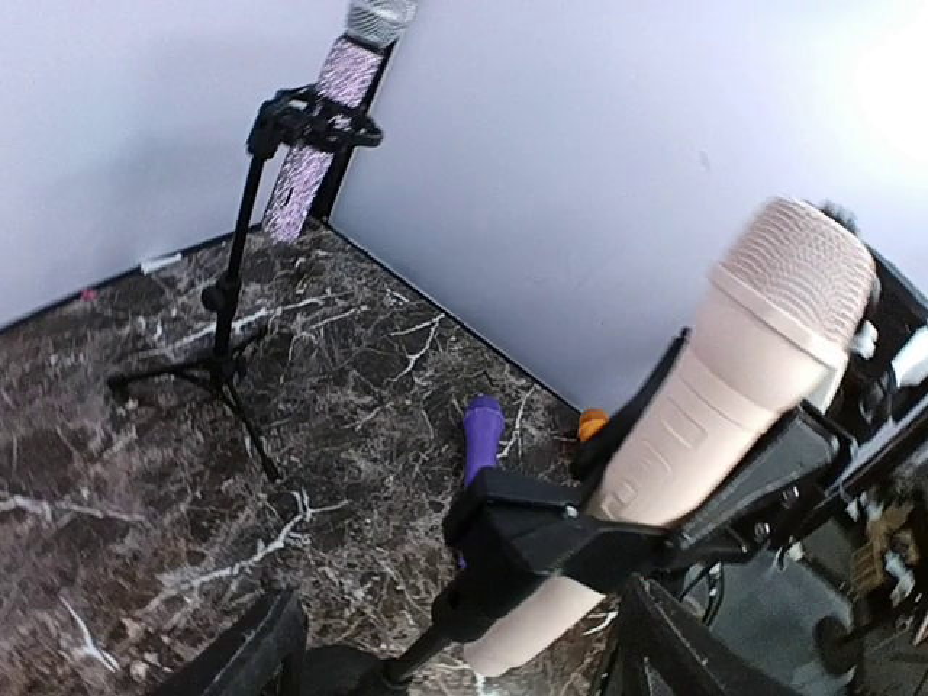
- How much should the claw move across and up or down to aim at the tripod stand at [297, 116] (centimetres)?
- left: 10.8 centimetres and up: 10.9 centimetres
- Distance the end effector must still advance to draw level with the tripod stand at [297, 116] (centimetres)?
- 27.5 centimetres
